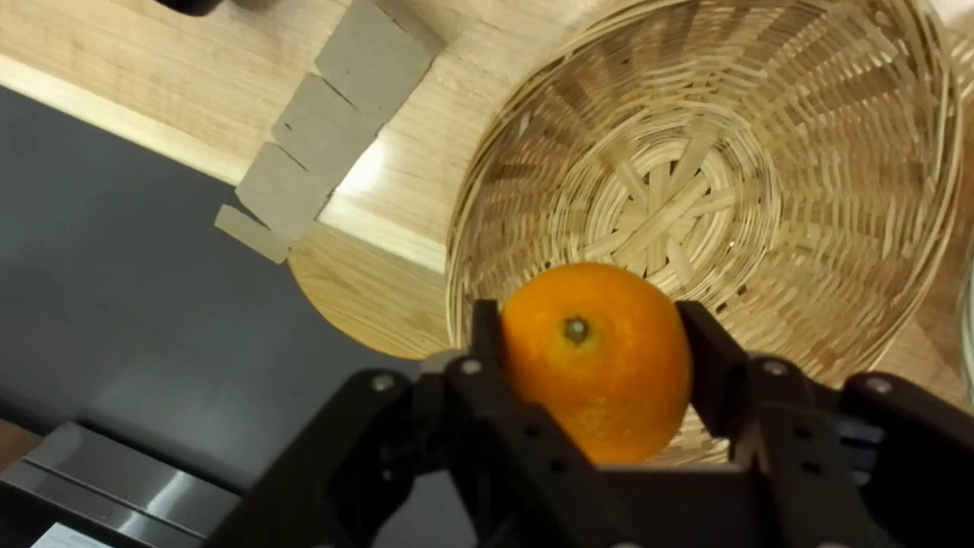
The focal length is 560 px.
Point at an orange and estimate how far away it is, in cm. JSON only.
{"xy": [609, 380], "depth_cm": 13.4}
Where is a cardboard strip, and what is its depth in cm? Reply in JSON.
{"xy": [326, 121], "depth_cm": 28.3}
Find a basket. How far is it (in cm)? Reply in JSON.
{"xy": [685, 212], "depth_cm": 26.3}
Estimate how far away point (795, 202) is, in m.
0.24
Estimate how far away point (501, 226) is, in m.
0.25
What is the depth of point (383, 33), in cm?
25.3
